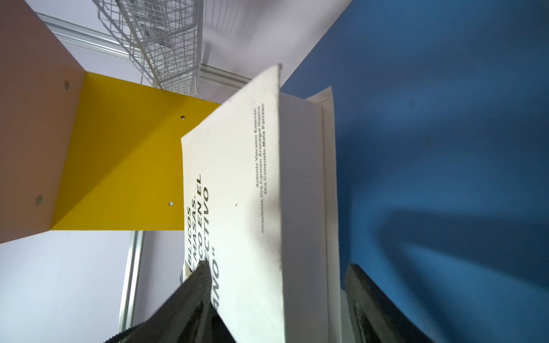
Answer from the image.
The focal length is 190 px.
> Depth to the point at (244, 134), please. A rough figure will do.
~102 mm
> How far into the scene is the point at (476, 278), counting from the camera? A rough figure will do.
~69 mm
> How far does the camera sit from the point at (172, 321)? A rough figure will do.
~61 mm
